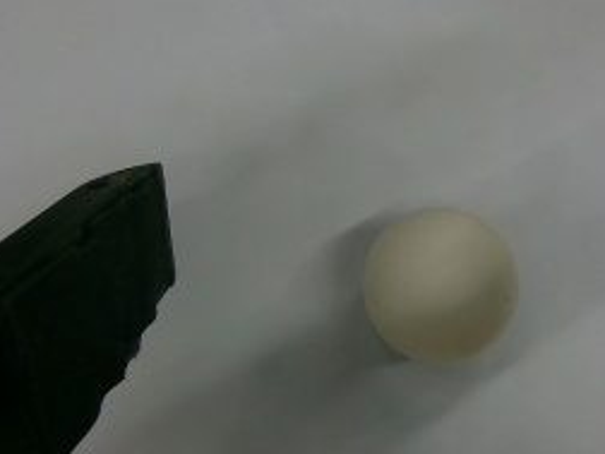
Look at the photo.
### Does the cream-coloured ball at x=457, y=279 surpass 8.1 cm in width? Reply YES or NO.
NO

